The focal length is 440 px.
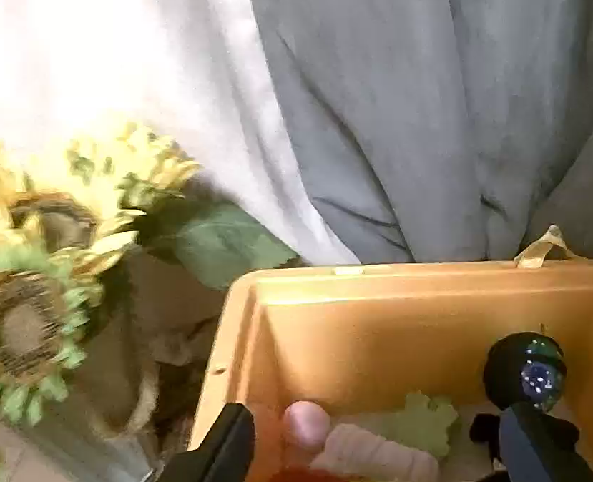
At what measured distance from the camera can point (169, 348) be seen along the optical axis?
432 mm

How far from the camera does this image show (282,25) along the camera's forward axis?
31.7cm

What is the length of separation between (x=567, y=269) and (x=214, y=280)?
25.1 cm

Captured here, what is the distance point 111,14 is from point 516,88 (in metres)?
0.290

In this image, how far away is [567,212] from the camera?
0.946 ft

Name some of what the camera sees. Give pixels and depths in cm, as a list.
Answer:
- vase (94, 412): 23.7 cm
- green plush (425, 421): 28.6 cm
- pink striped toy (373, 453): 25.4 cm
- orange plastic bin (438, 311): 29.2 cm

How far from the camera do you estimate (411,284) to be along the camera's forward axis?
0.949 feet

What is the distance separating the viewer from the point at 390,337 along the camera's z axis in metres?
0.305

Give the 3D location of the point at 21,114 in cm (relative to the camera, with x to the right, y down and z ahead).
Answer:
(-23.6, -11.2, 30.8)

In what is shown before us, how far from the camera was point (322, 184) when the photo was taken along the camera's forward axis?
40.9 centimetres

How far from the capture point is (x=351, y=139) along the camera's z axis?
360mm

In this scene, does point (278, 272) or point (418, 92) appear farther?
point (278, 272)

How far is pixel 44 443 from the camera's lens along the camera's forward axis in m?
0.237

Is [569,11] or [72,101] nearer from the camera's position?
[569,11]

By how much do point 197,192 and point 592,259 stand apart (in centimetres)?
30.8

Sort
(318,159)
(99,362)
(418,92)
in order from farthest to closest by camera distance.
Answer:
(318,159), (418,92), (99,362)

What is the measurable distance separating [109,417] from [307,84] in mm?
283

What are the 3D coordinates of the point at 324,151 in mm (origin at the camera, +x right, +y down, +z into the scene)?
(23, -80, 386)
